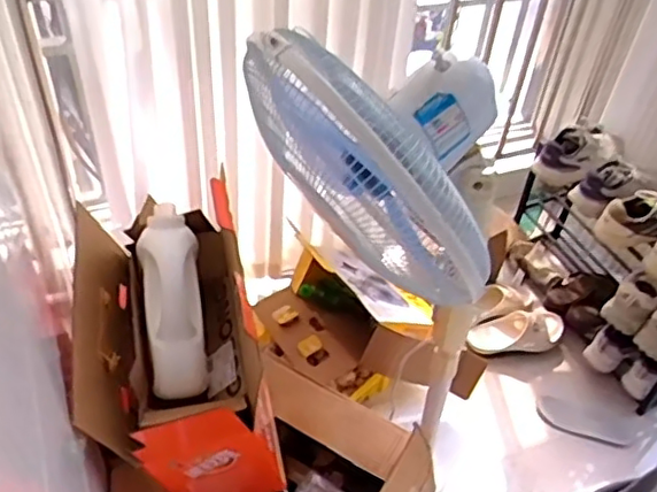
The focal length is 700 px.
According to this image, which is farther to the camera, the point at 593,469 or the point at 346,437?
the point at 593,469

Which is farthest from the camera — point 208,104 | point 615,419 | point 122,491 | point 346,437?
point 615,419

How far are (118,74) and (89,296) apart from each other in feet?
1.65

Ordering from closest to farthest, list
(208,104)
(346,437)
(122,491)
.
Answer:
(122,491), (346,437), (208,104)

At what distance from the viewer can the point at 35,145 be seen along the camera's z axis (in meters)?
1.45

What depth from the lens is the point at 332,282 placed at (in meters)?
1.63

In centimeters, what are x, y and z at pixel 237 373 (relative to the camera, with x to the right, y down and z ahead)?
(-14.2, 19.9, 109.2)

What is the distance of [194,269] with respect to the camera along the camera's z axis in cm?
111.6

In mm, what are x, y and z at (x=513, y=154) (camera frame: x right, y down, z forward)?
(553, -272, 2068)

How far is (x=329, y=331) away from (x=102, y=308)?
2.042 feet

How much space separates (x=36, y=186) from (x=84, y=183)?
92.4cm

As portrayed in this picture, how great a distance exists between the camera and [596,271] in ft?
6.25

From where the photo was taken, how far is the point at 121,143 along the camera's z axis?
1.46 metres

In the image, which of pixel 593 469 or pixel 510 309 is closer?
pixel 593 469

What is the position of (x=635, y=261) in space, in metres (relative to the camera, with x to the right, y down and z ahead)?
(0.733, 0.037, 1.636)

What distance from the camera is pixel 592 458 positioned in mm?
1556

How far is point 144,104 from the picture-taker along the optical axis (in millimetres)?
1397

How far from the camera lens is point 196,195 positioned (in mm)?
1553

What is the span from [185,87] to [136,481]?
735 mm

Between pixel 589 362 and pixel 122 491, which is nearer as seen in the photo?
pixel 122 491

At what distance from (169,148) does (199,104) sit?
0.12 meters

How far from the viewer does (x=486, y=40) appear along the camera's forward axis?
217.4cm

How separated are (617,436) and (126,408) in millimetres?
1151
